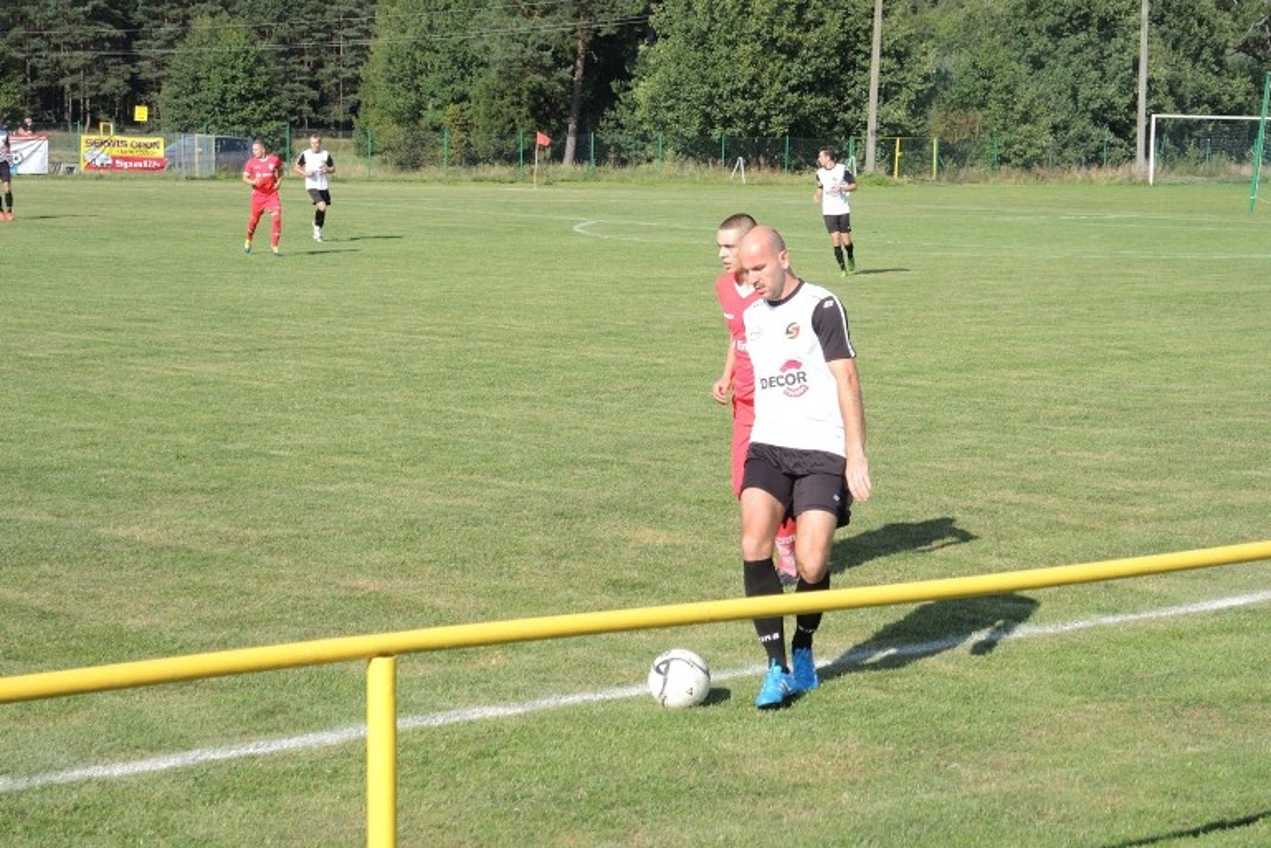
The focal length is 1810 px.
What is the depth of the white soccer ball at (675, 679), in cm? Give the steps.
Edges: (646, 678), (710, 678)
Real size ~ 24.0 cm
Size in the image = 710 - 646 = 64 px
Depth = focal length * real size / size in the image = 1810 * 24.0 / 64 = 678.8 cm
